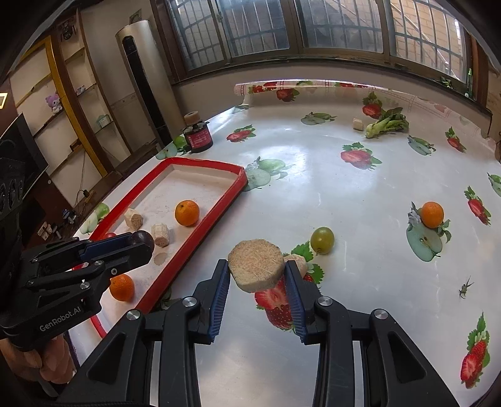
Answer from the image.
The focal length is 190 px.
(1) Find a beige chunk. Give the pixel, then the depth in inches.
Solution: (255,266), 4.3 in
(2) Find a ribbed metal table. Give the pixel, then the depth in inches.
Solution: This image doesn't seem to have a ribbed metal table in it.
